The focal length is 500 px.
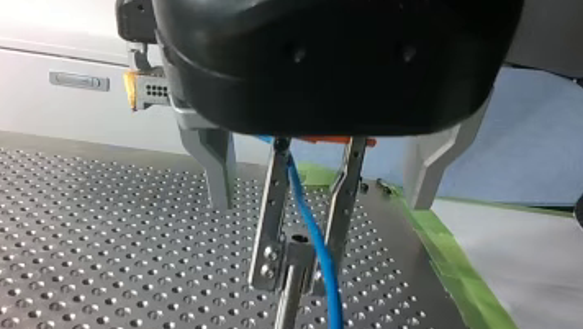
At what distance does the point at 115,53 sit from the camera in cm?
100.5

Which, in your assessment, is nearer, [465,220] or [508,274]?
[508,274]

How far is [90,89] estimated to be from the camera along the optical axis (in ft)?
3.26

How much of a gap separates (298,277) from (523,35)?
110.6 centimetres

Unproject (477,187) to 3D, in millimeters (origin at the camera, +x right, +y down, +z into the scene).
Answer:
(269, 33, 725)

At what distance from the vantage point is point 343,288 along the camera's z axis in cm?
38.7

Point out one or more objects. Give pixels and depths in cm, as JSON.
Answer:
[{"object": "post", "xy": [285, 311], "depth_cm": 17.9}]

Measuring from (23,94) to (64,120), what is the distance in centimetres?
9.1

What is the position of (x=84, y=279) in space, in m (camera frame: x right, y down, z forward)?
(-0.143, 0.079, 0.341)

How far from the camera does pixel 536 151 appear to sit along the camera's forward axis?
0.82 meters

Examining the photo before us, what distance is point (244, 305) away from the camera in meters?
0.35

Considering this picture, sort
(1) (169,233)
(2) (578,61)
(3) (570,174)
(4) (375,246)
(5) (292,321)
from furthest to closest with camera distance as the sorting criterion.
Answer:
(2) (578,61) > (3) (570,174) > (4) (375,246) > (1) (169,233) > (5) (292,321)

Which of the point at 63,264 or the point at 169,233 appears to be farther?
the point at 169,233

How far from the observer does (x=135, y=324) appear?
0.31m

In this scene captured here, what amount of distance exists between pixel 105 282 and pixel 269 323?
11.7 cm

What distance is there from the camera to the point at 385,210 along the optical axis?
0.56 meters

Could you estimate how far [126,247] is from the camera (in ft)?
1.28

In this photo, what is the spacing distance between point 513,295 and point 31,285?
381 mm
